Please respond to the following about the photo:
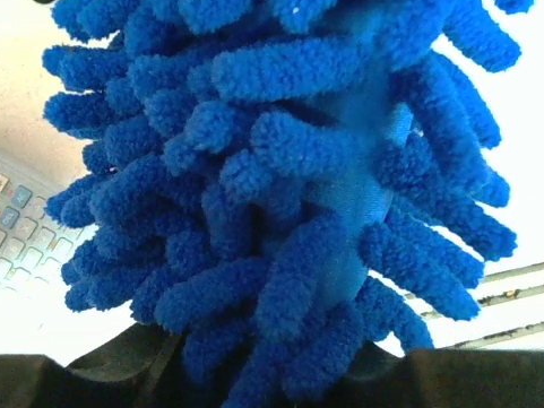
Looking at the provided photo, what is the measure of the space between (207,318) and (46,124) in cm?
20.6

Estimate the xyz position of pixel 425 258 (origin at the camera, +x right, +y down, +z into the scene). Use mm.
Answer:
(29, 10, 86)

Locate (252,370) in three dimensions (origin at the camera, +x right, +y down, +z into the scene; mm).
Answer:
(-3, 29, 75)

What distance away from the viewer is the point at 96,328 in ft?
0.834

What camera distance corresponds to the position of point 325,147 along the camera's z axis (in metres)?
0.073

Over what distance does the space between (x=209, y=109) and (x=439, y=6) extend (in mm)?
39

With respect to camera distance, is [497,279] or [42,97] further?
[497,279]

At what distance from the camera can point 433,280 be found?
0.279ft

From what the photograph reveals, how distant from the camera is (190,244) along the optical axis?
84 millimetres

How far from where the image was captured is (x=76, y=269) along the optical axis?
96mm

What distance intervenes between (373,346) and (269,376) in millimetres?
23

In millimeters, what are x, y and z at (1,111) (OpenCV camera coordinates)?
(-147, -51, 235)

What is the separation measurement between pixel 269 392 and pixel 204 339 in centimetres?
1.6

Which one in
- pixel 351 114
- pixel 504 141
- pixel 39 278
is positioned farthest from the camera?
pixel 504 141

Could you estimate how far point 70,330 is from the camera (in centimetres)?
25.0

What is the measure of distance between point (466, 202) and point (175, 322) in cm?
5.8

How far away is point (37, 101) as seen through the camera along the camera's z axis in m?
0.238

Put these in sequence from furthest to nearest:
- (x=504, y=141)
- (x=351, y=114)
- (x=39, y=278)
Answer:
(x=504, y=141), (x=39, y=278), (x=351, y=114)

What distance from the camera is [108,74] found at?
0.297 feet

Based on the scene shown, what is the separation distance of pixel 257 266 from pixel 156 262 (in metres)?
0.025

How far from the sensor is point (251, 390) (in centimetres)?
7.4

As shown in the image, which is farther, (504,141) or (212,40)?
(504,141)

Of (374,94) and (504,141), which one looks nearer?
(374,94)
